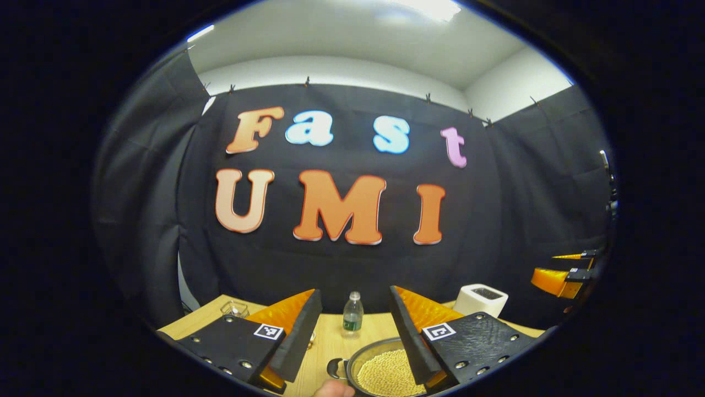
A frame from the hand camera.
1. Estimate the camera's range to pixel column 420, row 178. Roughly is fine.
699mm.
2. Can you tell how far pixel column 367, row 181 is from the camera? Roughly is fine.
667mm.
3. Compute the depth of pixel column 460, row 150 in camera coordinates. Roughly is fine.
745mm.
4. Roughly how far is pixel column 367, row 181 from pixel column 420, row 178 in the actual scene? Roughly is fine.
237mm.
